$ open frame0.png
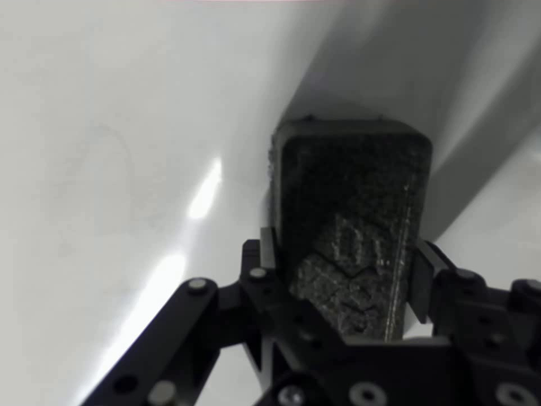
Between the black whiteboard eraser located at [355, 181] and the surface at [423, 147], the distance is 2.5 cm.
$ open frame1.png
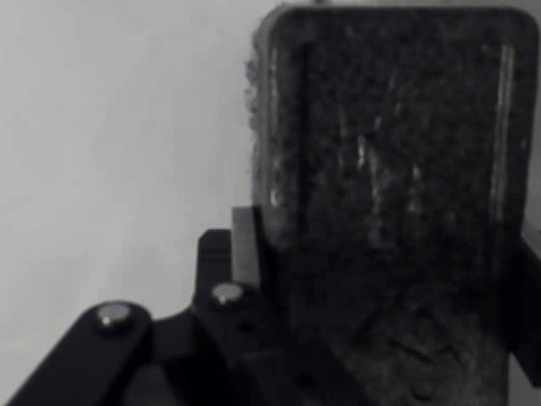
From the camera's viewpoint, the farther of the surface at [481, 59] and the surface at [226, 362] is the surface at [481, 59].
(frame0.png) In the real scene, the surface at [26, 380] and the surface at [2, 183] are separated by 11.4 cm, point to point.
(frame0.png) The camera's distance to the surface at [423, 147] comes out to 12.8 cm.
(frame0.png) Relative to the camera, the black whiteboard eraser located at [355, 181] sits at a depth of 12.9 cm.
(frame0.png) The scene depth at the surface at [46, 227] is 17.0 cm.
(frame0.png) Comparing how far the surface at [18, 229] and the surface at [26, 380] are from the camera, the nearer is the surface at [18, 229].
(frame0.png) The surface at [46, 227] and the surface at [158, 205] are 5.2 cm apart.
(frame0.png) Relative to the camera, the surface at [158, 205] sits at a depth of 16.9 cm.
